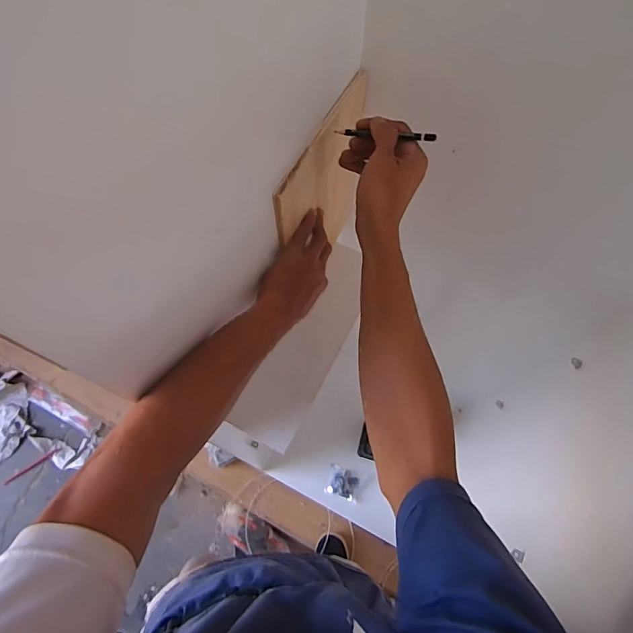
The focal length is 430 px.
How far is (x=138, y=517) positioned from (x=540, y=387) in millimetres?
770

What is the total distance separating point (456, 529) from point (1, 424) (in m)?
1.614

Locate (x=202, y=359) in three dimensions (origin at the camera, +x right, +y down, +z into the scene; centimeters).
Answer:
(-10.7, 4.1, 40.8)

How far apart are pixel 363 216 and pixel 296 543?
117.3 centimetres

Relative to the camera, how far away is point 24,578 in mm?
255

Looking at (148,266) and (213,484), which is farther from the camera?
(213,484)

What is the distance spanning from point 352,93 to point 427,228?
0.525 metres

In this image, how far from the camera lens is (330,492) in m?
1.240

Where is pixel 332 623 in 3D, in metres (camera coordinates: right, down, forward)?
(0.015, 0.279, 0.395)

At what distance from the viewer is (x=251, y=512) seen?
131.1 cm

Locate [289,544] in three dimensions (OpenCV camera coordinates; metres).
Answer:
(-0.080, 0.689, 1.312)

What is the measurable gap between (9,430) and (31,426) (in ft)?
0.217

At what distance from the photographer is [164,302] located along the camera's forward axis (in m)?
0.513

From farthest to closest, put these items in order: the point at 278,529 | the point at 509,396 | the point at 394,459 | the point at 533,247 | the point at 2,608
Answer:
the point at 278,529 → the point at 509,396 → the point at 533,247 → the point at 394,459 → the point at 2,608

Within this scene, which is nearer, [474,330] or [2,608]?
[2,608]

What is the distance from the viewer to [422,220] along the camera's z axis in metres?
0.994

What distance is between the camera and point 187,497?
137.8cm

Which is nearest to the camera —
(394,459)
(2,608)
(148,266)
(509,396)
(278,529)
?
(2,608)

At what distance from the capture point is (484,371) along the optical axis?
966 mm

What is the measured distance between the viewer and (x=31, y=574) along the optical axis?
258mm

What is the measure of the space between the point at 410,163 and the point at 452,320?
2.095 ft

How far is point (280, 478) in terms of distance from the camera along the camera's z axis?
1275 millimetres

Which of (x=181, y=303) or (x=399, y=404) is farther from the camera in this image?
(x=181, y=303)
